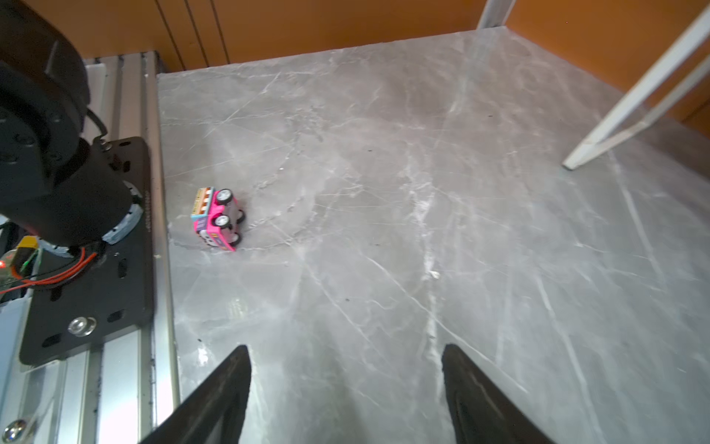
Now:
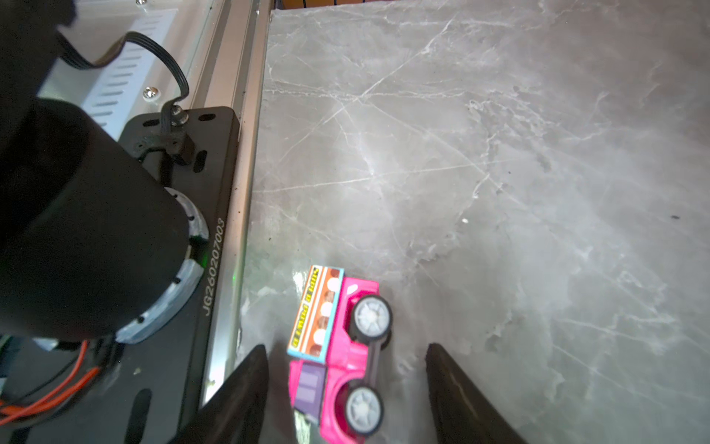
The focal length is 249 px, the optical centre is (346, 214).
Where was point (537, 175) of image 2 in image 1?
[317, 144]
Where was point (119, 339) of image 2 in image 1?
[104, 239]
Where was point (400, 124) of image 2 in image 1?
[249, 132]
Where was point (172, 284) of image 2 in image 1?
[127, 214]
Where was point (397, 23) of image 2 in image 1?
[247, 77]
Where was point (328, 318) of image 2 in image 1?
[207, 202]
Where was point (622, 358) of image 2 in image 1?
[339, 201]
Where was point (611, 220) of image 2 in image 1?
[345, 156]
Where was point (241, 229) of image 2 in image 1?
[160, 195]
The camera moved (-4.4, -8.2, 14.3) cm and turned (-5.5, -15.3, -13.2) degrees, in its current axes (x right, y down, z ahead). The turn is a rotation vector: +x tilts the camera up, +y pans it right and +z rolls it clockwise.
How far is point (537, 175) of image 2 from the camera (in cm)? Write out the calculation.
Match in image 1: (317, 144)
Lens distortion: small
With the camera's turn undone = (317, 144) rotated by (5.5, 15.3, 13.2) degrees = (404, 119)
Parallax in x = 404 − 537 = -133 px
Pixels from centre = 404 − 346 = 58 px
Depth = (focal length × move right − pixels from centre × move ahead) ÷ parallax = (249 × (-4.4) − 58 × 14.3) ÷ (-133) = (-1095.6 − 829.4) ÷ (-133) = -1925 ÷ (-133) = 14.5 cm
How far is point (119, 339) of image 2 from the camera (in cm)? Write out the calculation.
Match in image 1: (104, 239)
Lens distortion: small, but non-square pixels can throw off triangulation
Depth ≈ 9.2 cm
